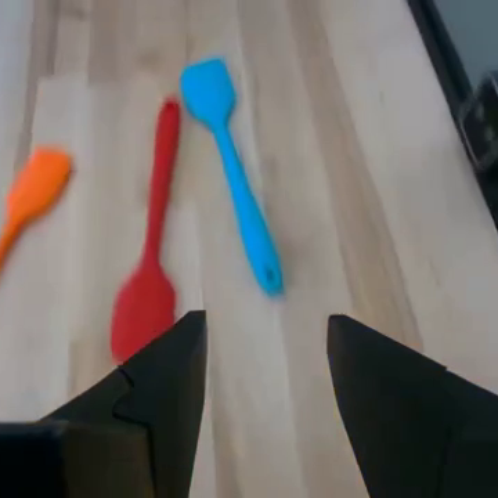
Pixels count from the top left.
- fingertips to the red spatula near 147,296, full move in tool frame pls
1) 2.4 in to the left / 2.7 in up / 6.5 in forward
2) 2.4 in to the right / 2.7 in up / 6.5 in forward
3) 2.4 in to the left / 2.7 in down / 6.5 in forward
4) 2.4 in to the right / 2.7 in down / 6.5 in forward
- 3
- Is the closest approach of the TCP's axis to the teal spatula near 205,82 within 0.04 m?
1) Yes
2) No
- 2
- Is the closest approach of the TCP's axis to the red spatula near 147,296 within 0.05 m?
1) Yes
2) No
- 2
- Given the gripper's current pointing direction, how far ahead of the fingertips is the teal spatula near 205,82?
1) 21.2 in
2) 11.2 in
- 2
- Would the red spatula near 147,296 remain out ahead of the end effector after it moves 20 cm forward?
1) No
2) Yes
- 1
